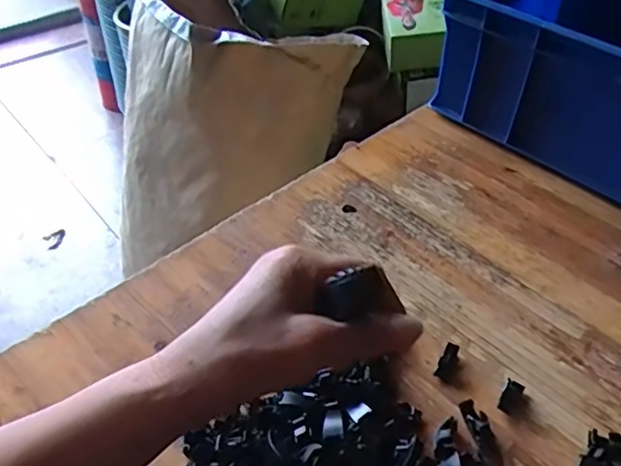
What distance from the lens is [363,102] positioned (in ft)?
4.918

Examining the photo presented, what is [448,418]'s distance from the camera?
350 millimetres

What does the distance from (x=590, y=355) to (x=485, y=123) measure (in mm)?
248

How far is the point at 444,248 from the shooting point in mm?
459

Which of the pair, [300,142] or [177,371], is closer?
[177,371]

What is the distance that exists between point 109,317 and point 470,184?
321mm

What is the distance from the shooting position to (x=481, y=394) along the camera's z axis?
0.366 metres

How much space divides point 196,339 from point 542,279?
11.47 inches

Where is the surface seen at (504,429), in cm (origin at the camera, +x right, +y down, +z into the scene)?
(11.7, 11.8, 35.1)

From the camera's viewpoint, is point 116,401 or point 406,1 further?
point 406,1

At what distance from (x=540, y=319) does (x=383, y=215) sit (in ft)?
0.479

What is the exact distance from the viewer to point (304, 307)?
0.838 ft

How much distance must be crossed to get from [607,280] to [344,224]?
8.05 inches

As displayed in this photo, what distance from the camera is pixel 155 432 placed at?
0.840 ft

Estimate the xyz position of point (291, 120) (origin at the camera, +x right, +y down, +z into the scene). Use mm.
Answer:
(-30, -181, 936)

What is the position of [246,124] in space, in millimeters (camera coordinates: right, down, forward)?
(-100, -170, 909)

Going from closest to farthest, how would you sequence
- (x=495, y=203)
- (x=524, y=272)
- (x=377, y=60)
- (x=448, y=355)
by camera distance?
(x=448, y=355), (x=524, y=272), (x=495, y=203), (x=377, y=60)

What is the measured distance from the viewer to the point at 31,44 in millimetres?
1760

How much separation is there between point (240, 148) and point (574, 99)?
1.806ft

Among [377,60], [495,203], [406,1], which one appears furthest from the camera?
[377,60]

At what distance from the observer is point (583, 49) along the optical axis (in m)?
0.448

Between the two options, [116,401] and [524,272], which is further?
[524,272]

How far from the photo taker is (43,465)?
0.802 ft
